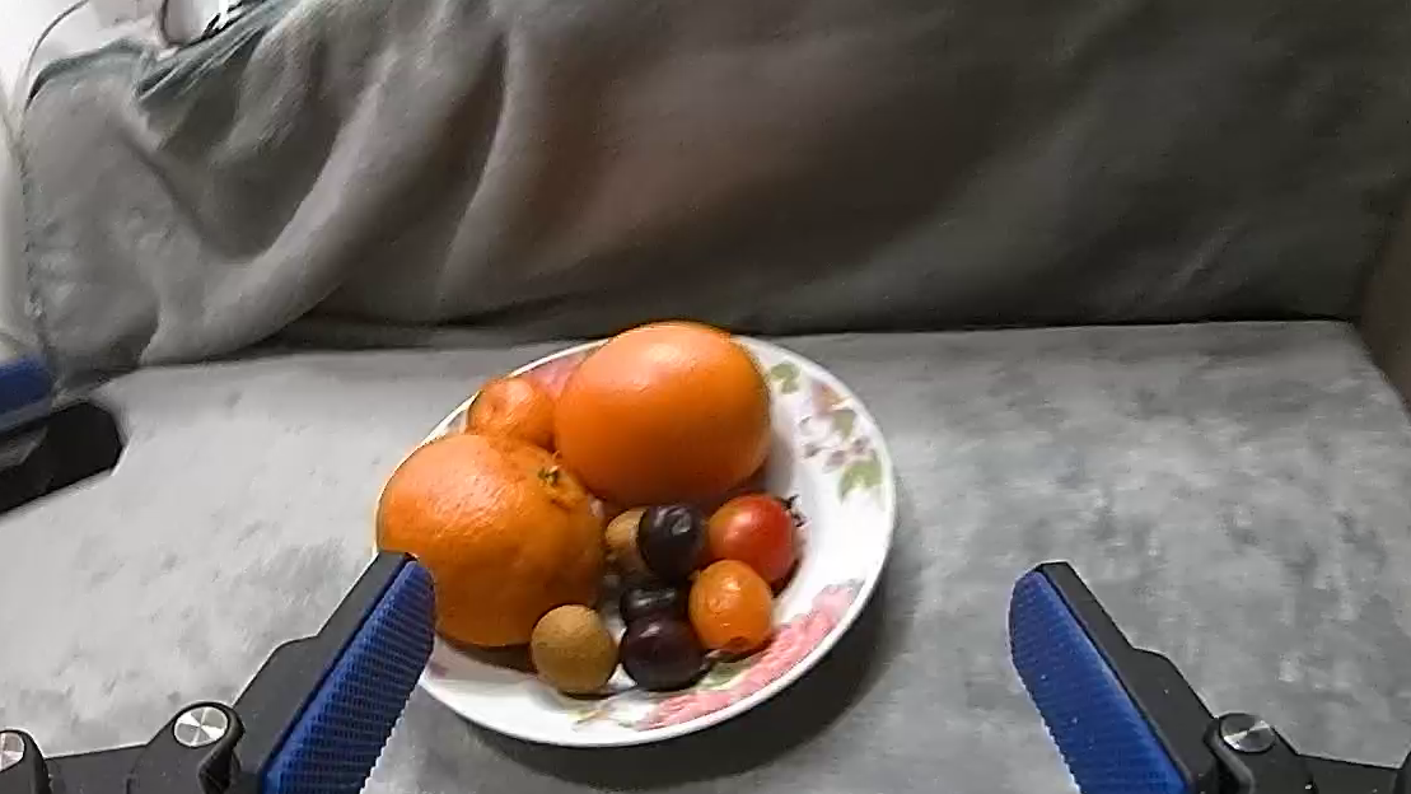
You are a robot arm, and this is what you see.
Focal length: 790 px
If objects in the photo were listed from top to bottom, which of the rough-skinned orange seen at column 486, row 537 or the big smooth orange seen at column 664, row 416 would come earlier?
the big smooth orange
Suppose a pointer is wrongly resting on the rough-skinned orange seen at column 486, row 537 instead of the orange cherry tomato seen at column 729, row 607. To fix it, should it slide left or right in the picture?
right
